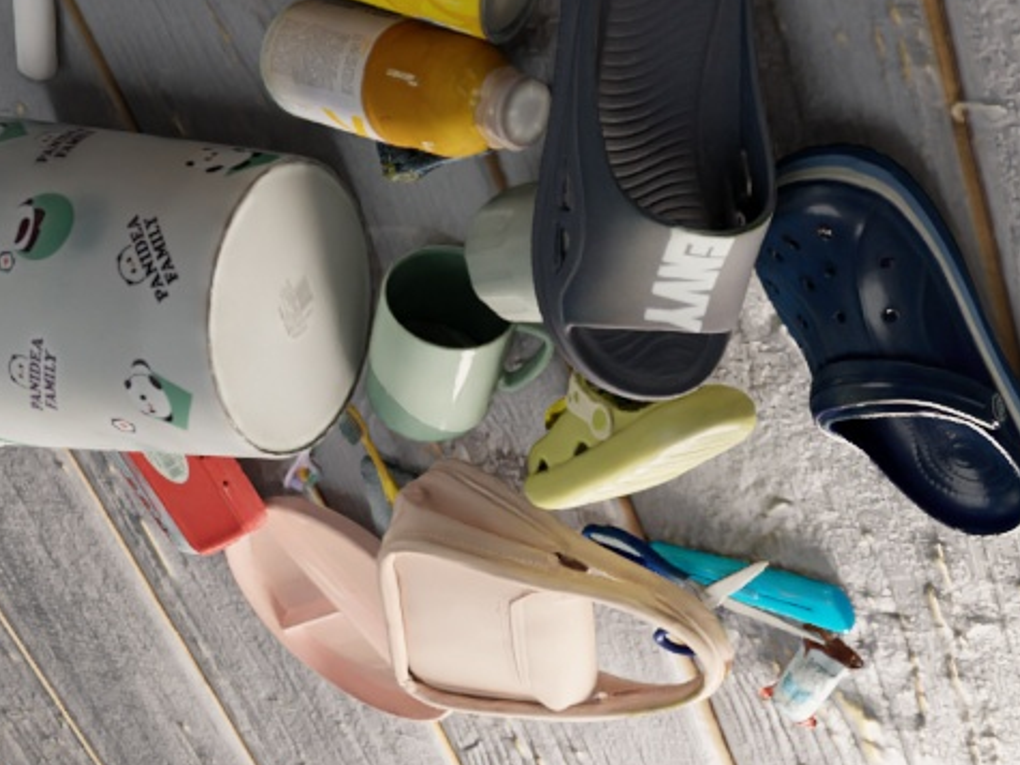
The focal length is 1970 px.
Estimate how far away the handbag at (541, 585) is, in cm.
131.7
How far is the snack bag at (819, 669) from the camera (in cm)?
128.0
